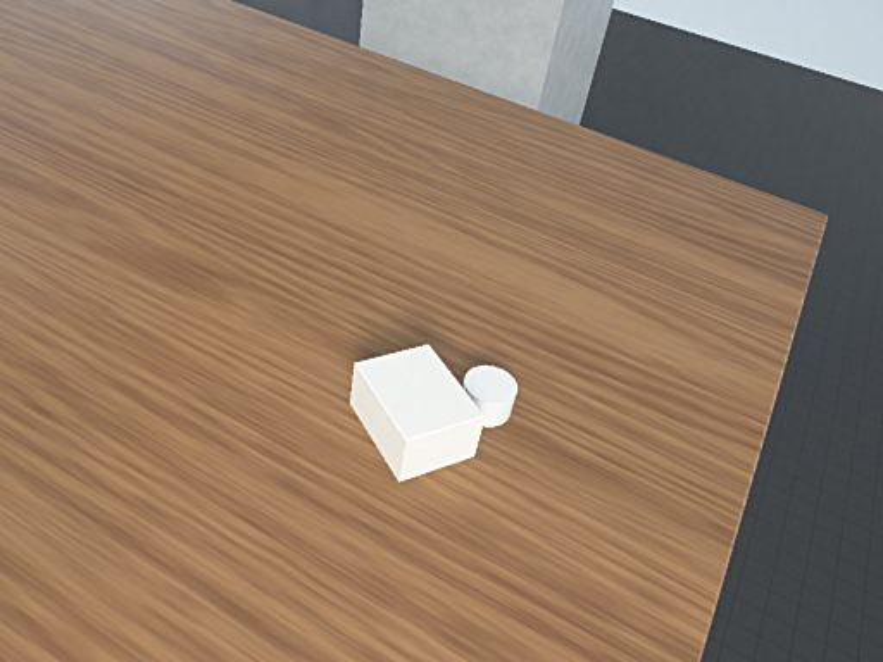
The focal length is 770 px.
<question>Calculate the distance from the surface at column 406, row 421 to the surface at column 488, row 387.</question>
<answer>approx. 87 millimeters</answer>
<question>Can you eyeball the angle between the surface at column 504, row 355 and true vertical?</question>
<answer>approx. 90°</answer>
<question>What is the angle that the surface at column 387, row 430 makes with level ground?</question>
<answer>approx. 89°</answer>
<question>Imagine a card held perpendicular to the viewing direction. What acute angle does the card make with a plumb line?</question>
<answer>approx. 38°</answer>
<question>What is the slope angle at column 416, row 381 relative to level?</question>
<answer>approx. 0°</answer>
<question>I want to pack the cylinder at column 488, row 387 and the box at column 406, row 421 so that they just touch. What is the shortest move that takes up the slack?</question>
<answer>approx. 14 millimeters</answer>
